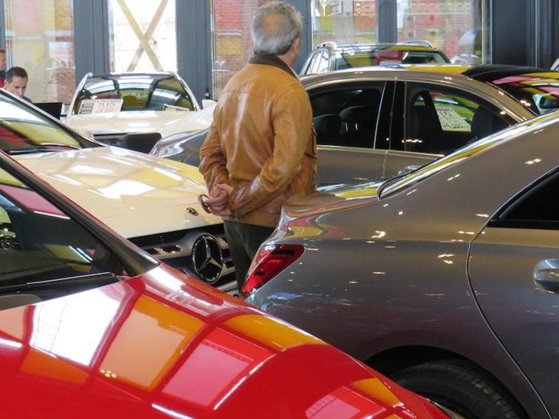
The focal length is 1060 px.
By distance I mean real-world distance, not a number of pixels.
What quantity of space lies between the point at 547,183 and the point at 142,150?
4.55 metres

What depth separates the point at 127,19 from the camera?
20632mm

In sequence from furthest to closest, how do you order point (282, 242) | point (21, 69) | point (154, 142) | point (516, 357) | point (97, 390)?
point (21, 69) → point (154, 142) → point (282, 242) → point (516, 357) → point (97, 390)

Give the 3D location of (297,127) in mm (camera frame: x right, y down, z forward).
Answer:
(78, -357, 4575)

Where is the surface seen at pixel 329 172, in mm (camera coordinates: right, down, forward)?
(306, -227, 6526)

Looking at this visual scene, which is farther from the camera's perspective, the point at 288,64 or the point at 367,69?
the point at 367,69

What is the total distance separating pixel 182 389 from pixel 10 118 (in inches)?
182

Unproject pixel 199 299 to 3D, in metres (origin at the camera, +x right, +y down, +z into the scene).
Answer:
(-0.20, 0.22, 2.59)

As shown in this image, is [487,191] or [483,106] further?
[483,106]

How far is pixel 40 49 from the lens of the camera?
2021 centimetres

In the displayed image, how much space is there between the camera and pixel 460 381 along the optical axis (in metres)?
3.25

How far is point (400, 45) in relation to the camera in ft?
49.1

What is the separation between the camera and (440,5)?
2087 cm

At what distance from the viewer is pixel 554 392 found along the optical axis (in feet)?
10.1

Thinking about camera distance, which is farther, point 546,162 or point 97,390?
point 546,162

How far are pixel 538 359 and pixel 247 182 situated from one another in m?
2.03

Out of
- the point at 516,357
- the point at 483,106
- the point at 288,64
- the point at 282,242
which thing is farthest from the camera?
the point at 483,106

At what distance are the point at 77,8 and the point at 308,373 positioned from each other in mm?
18879

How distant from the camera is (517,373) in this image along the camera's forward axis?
3141 millimetres

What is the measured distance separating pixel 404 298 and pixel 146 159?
3.10m

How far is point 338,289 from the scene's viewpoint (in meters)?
3.49

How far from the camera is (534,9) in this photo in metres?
20.3

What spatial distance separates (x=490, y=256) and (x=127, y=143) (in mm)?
4181
